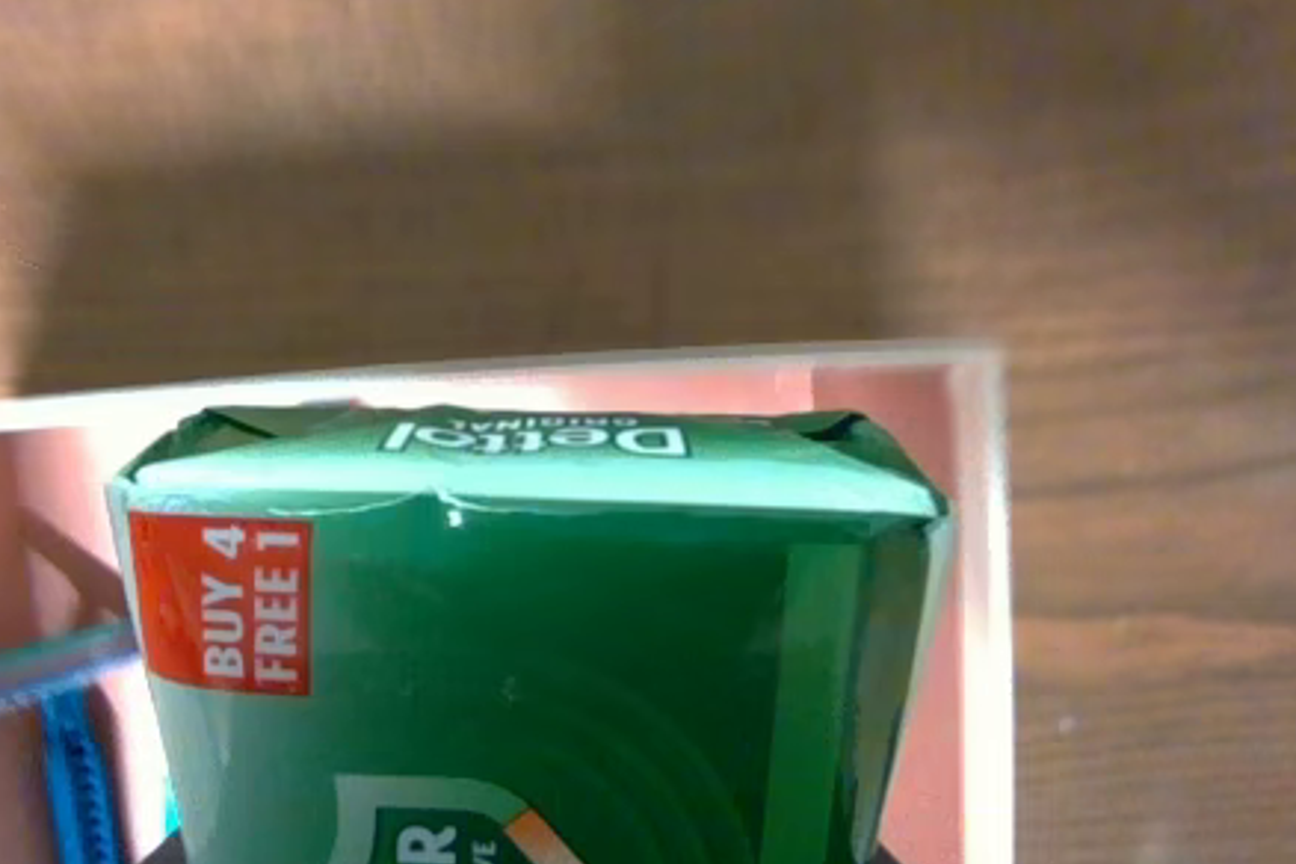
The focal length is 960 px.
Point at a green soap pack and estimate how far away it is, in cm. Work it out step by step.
Pixel: (534, 634)
Endpoints: (164, 729), (900, 729)
Span in pixels = 900 - 164 = 736 px
Real span: about 4.7 cm
Depth = focal length * real span / span in pixels = 960 * 4.7 / 736 = 6.1 cm
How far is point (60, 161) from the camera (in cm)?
21.5
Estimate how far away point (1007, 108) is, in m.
0.21
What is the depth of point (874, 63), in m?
0.21
